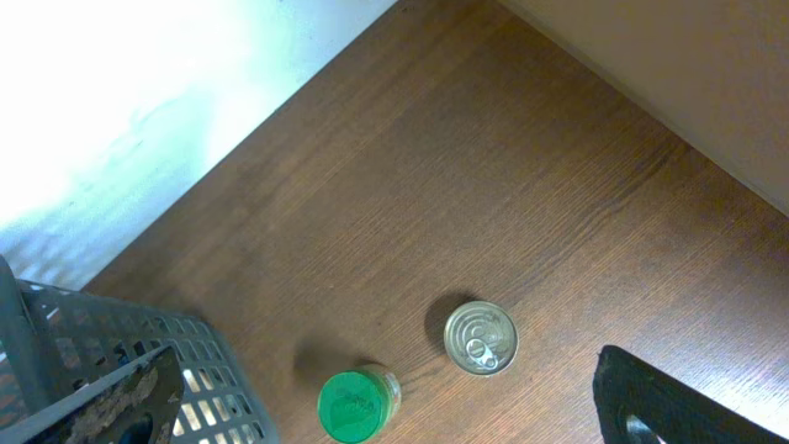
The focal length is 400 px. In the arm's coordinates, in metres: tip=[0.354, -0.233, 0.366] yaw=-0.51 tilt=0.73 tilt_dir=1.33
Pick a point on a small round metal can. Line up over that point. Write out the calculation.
Small round metal can: pixel (481, 333)
Going straight down, the gripper lands at: (467, 338)
Error right in the picture ≈ 0.014 m
Error up in the picture ≈ 0.006 m
Picture right, in the arm's axes = (cos(yaw), sin(yaw)) = (cos(-0.51), sin(-0.51)) = (0.873, -0.488)
Picture up, in the arm's axes = (-sin(yaw), cos(yaw)) = (0.488, 0.873)
Move = error right × picture right + error up × picture up = 0.014 × (0.873, -0.488) + 0.006 × (0.488, 0.873) = (0.015, -0.002) m
Goal = tip + move = (0.354, -0.233) + (0.015, -0.002) = (0.369, -0.235) m
Distance to move = √(0.015² + (-0.002)²) = 0.015 m
Lined up already (within 0.02 m)? 0.015 < 0.02, so yes
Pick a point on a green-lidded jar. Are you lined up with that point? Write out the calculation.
Green-lidded jar: pixel (360, 398)
Going straight down, the gripper lands at: (467, 338)
Error right in the picture ≈ -0.100 m
Error up in the picture ≈ -0.055 m
Picture right, in the arm's axes = (cos(yaw), sin(yaw)) = (cos(-0.51), sin(-0.51)) = (0.873, -0.488)
Picture up, in the arm's axes = (-sin(yaw), cos(yaw)) = (0.488, 0.873)
Move = error right × picture right + error up × picture up = -0.100 × (0.873, -0.488) + (-0.055) × (0.488, 0.873) = (-0.114, 0.001) m
Goal = tip + move = (0.354, -0.233) + (-0.114, 0.001) = (0.240, -0.232) m
Distance to move = √((-0.114)² + 0.001²) = 0.114 m
Lined up (within 0.02 m)? 0.114 ≥ 0.02, so no
